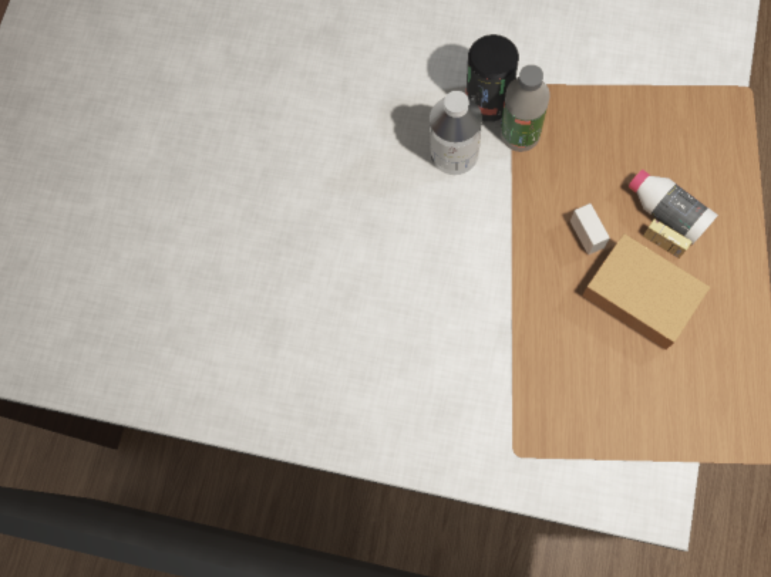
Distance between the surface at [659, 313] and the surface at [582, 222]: 153 mm
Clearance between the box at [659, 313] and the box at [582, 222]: 12 mm
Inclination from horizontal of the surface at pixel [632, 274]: 0°
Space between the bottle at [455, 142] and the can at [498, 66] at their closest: 25 mm
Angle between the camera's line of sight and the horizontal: 73°
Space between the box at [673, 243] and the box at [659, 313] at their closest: 28 mm
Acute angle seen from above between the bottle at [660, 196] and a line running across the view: 42°
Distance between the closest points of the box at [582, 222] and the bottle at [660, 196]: 63 mm
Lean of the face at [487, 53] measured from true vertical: 90°
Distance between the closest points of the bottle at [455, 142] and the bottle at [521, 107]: 35 mm
